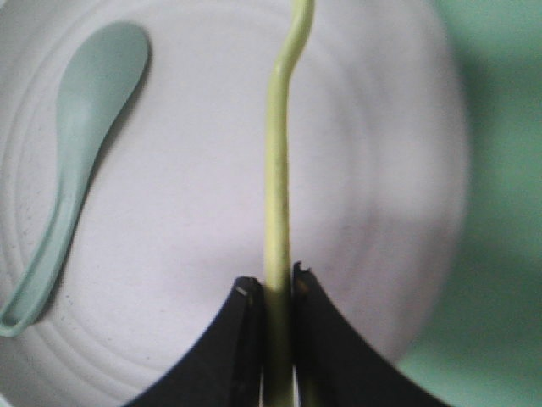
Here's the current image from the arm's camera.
Question: Tell me how far into the scene point (483, 82) sits, measured from the camera. (Unit: cm) Round it. Digits only.
Answer: 16

Question: Estimate the distance that separates point (476, 16) and point (228, 91). (Unit: cm) Round it. Digits only.
Answer: 11

Question: I'm wondering how far point (141, 172) is from point (225, 261). (Unit: cm) Round it. Digits only.
Answer: 6

Question: Depth to point (476, 16), please. (Unit: cm) Round it. Digits only.
Answer: 17

